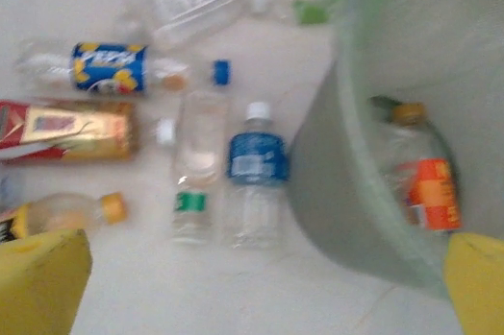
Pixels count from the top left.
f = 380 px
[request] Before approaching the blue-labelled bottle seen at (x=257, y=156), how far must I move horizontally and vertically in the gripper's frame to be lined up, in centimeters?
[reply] The in-plane displacement from the gripper axis to the blue-labelled bottle seen at (x=257, y=156) amounts to 0.9 cm left and 14.3 cm down.
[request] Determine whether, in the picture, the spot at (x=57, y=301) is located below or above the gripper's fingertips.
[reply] The spot at (x=57, y=301) appears below the gripper's fingertips in the picture.
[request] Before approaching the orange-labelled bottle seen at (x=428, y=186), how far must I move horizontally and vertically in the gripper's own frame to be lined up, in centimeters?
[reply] In gripper coordinates, pointing the fingers straight at the orange-labelled bottle seen at (x=428, y=186) calls for a shift of 17.6 cm right and 18.1 cm down.
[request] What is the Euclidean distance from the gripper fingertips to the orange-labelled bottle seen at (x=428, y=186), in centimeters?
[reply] The fingertips are 36.4 cm from the orange-labelled bottle seen at (x=428, y=186).
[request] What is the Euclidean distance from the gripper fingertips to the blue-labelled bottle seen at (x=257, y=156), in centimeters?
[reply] The fingertips are 29.7 cm from the blue-labelled bottle seen at (x=257, y=156).
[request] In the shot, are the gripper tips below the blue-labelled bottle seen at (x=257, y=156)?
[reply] Yes.
